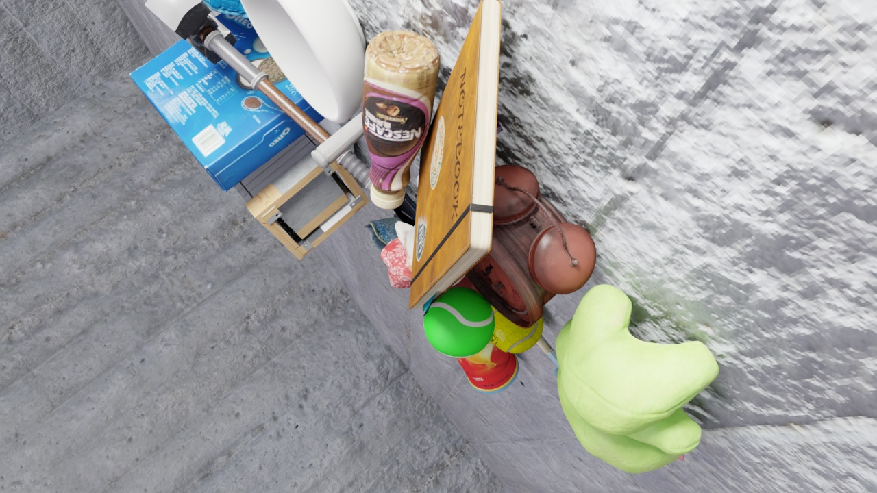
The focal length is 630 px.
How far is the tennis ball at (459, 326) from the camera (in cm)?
57.6
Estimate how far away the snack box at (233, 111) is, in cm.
83.6
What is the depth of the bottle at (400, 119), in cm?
54.6
